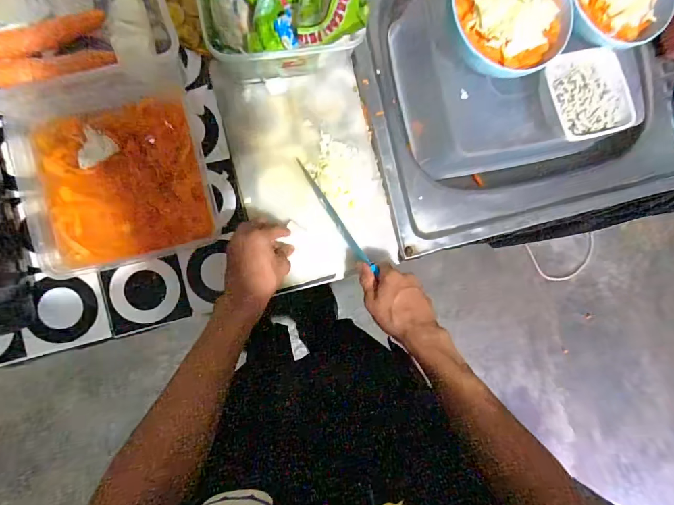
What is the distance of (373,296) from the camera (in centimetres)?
46.6

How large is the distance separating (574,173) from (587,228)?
172mm

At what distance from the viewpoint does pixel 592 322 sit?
4.930ft

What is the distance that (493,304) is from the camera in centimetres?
146.7

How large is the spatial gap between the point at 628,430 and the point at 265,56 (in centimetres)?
204.7

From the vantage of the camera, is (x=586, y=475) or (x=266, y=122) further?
(x=586, y=475)

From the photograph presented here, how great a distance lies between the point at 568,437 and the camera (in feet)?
4.836

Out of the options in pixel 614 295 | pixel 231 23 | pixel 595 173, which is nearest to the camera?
pixel 231 23

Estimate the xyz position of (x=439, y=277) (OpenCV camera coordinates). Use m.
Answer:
(0.395, 0.094, 1.442)

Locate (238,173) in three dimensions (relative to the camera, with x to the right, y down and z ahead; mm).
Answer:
(-135, -108, 515)

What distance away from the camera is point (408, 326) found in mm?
427

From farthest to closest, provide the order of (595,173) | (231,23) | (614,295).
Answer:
1. (614,295)
2. (595,173)
3. (231,23)

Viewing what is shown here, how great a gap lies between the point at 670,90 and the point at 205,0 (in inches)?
28.18

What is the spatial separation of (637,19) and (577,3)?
97 mm

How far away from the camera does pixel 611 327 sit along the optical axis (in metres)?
1.524

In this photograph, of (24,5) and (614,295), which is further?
(614,295)

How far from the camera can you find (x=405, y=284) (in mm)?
458

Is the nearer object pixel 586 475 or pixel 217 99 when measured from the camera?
pixel 217 99

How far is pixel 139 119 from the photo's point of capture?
1.516 ft

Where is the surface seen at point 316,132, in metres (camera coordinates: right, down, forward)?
(-0.029, -0.171, 0.535)

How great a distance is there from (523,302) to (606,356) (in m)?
0.456

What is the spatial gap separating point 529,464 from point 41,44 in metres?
0.709

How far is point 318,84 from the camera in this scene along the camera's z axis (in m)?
0.530
